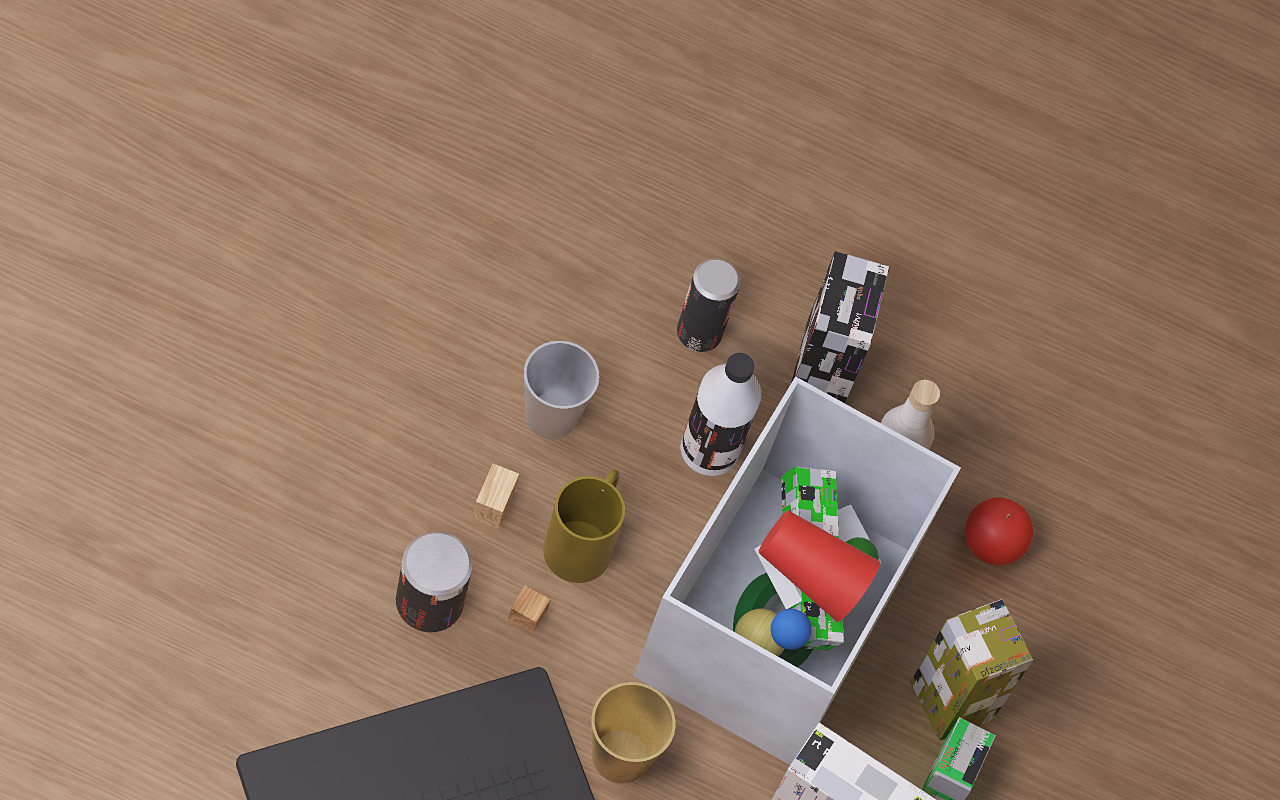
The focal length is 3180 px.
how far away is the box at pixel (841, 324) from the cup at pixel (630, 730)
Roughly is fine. 0.5 meters
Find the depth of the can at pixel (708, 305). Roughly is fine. 3.5 meters
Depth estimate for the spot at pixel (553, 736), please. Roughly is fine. 3.4 meters
